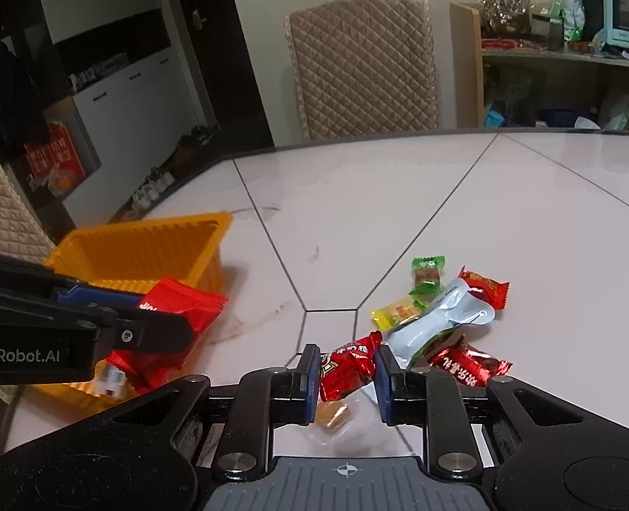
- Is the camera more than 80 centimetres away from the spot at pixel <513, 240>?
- No
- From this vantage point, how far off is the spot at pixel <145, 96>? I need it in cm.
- Maybe 236.8 centimetres.
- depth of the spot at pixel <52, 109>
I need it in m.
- 1.719 metres or so.
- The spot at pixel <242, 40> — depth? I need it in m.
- Close to 2.623 metres.
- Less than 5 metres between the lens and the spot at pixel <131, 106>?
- Yes
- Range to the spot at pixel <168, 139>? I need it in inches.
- That's 105.4 inches.
